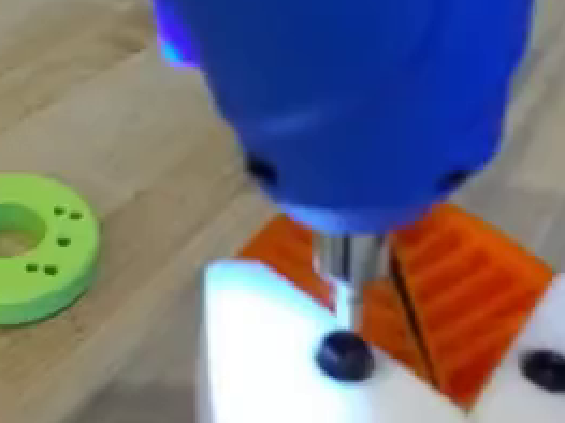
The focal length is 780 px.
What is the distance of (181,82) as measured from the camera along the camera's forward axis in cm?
51.2

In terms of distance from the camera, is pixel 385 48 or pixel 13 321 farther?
pixel 13 321

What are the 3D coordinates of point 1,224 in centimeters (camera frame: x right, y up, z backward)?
(-14.0, -0.7, -37.5)

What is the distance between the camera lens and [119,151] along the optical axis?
44.8cm

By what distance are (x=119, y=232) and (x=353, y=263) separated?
0.859 ft

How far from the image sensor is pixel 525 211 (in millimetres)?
471

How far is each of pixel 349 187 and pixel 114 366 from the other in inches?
9.20

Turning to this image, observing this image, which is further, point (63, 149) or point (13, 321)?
point (63, 149)

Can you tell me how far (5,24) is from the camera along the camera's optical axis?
1.744 feet

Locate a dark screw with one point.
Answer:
(340,355)

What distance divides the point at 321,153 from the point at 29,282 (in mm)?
246

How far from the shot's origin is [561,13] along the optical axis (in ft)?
2.24

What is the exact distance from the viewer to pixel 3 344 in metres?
0.33

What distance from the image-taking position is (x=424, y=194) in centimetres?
13.6

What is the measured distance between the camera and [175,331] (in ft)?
1.18

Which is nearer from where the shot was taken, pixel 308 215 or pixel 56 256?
pixel 308 215

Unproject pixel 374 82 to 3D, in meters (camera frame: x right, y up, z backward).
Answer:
(0.013, 0.019, -0.117)

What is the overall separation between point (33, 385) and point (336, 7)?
0.26m
